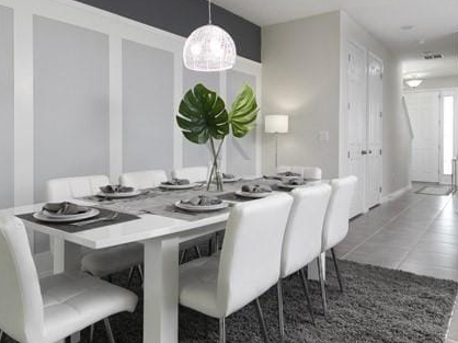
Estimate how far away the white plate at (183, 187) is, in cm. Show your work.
Endpoints: (158, 187), (201, 186)
Real size: about 28.2 cm
Apparent size = sqrt((201 - 158)^2 + (187 - 186)^2) = 43 px
Focal length: about 370 px
Depth = focal length * real size / apparent size = 370 * 28.2 / 43 = 242.7 cm
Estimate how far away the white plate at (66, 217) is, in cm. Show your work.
Endpoints: (33, 216), (99, 215)
Real size: about 26.7 cm
Apparent size = sqrt((99 - 33)^2 + (216 - 215)^2) = 66 px
Depth = focal length * real size / apparent size = 370 * 26.7 / 66 = 149.7 cm
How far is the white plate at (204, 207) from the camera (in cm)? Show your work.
Endpoints: (174, 206), (228, 207)
Real size: about 25.3 cm
Apparent size = sqrt((228 - 174)^2 + (207 - 206)^2) = 54 px
Depth = focal length * real size / apparent size = 370 * 25.3 / 54 = 173.4 cm
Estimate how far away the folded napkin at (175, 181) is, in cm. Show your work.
Endpoints: (161, 182), (190, 183)
Real size: about 20.1 cm
Apparent size = sqrt((190 - 161)^2 + (183 - 182)^2) = 29 px
Depth = focal length * real size / apparent size = 370 * 20.1 / 29 = 256.4 cm
